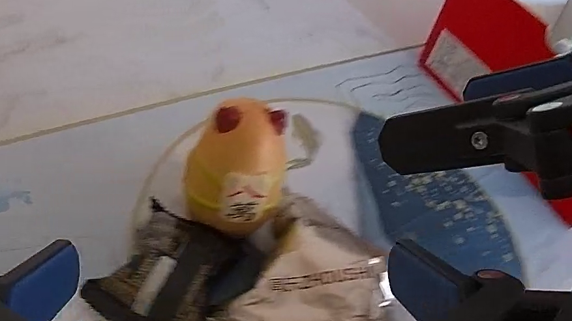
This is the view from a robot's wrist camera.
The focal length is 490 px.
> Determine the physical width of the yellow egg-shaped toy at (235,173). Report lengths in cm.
roughly 4.7 centimeters
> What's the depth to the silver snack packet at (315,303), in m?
The silver snack packet at (315,303) sits about 0.200 meters away.
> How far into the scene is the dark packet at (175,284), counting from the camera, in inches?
Close to 7.7 inches.
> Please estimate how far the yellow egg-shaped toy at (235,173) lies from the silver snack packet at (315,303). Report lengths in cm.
I get 6.7 centimeters.
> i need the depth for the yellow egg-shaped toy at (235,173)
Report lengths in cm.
Roughly 21.0 centimeters from the viewpoint.
